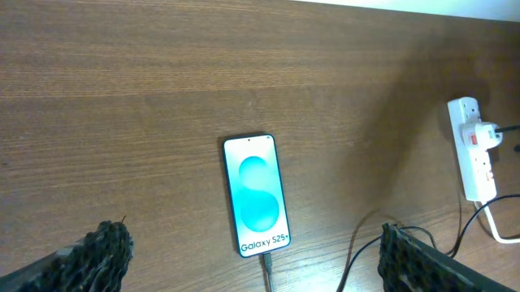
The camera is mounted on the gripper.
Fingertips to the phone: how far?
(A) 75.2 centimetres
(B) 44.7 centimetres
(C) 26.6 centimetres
(C)
